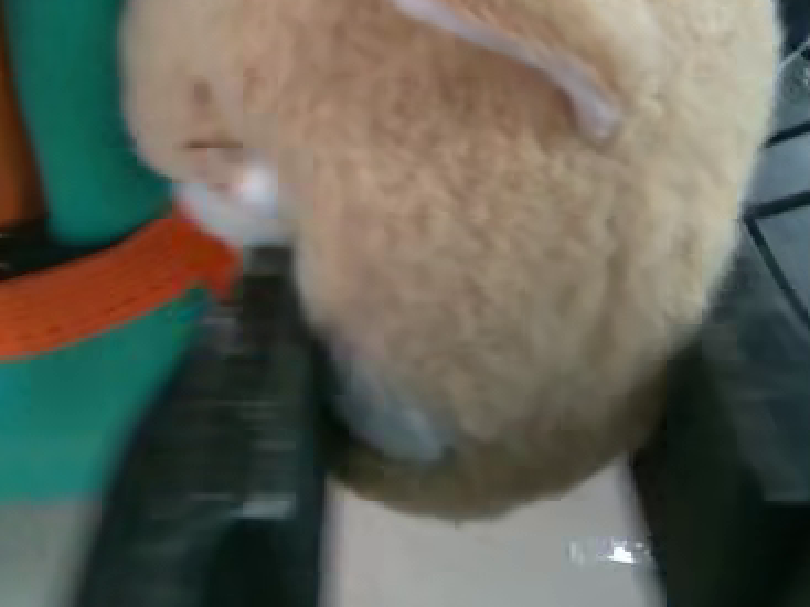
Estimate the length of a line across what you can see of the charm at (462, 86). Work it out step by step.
Real span ≈ 5.4 cm
Edges: (123, 94), (776, 79)
Apparent span = sqrt((776 - 123)^2 + (94 - 79)^2) = 653 px
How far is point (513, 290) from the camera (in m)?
0.062
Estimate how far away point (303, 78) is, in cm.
6.8
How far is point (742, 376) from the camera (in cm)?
6.1
